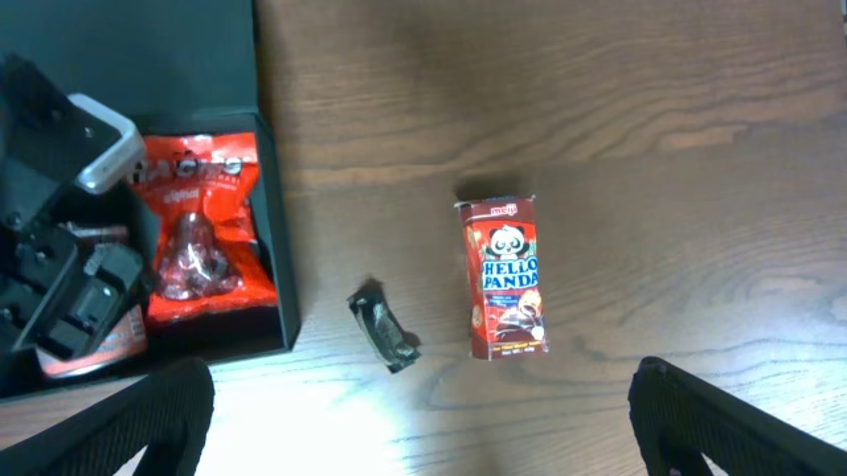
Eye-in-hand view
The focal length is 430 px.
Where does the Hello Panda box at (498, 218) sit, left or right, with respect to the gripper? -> Right.
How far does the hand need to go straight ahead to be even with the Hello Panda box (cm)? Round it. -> 28 centimeters.
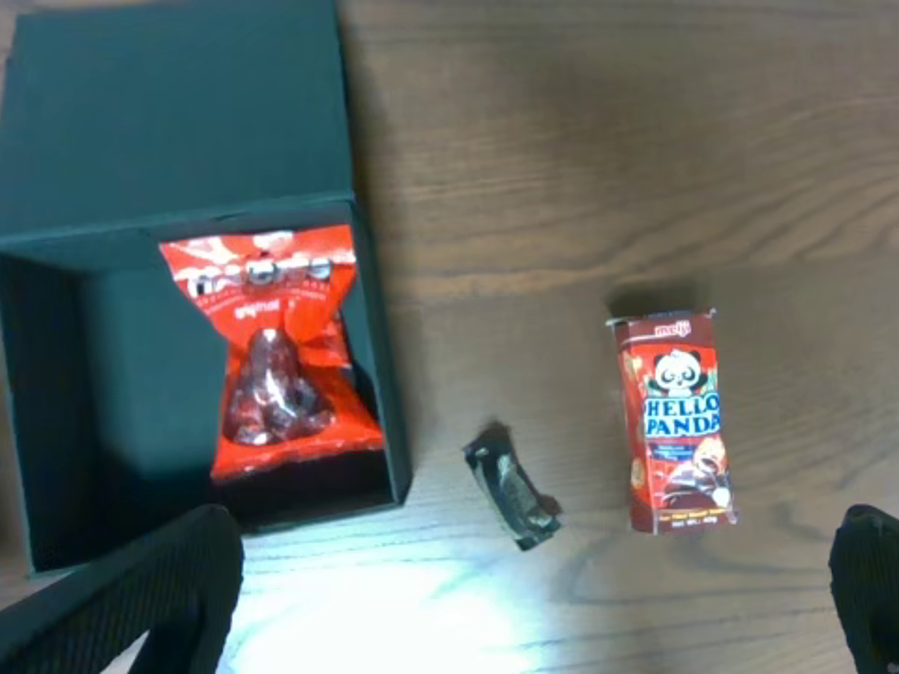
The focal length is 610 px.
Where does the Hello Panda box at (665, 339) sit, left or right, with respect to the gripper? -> Right.
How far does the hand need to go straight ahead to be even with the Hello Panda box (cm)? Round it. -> 29 centimeters.
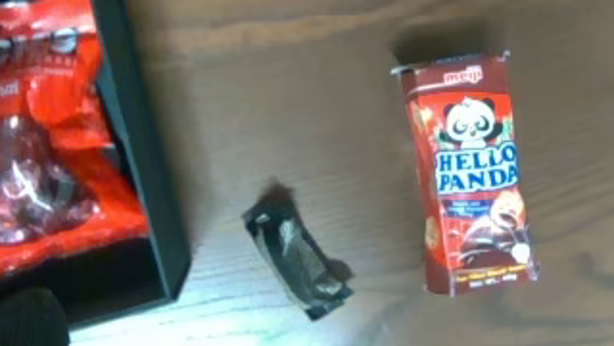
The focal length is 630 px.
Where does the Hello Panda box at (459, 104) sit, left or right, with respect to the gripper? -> Right.
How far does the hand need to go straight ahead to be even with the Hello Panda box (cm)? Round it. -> 27 centimeters.
